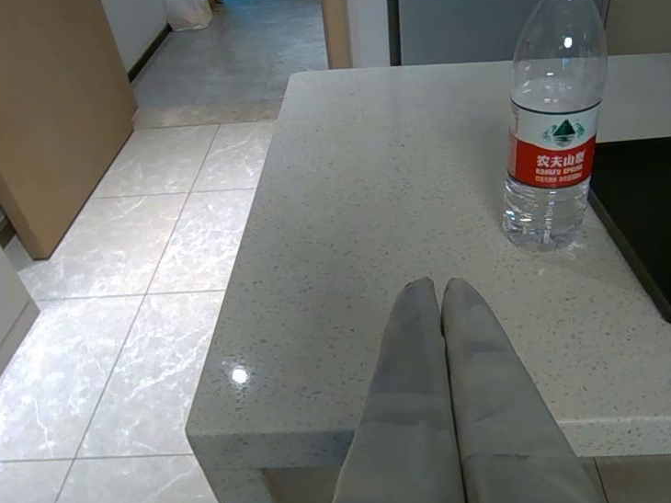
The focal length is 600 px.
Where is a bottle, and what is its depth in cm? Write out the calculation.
Pixel: (560, 54)
Opposite edges: (511, 118), (596, 124)
Size in pixels = √((596 − 511)² + (124 − 118)²) = 85 px
Real size ≈ 6.0 cm
Depth = focal length × real size / size in pixels = 600 × 6.0 / 85 = 42.4 cm
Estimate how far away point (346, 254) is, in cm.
51.2
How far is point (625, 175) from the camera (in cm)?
57.8
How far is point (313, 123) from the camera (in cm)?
71.5
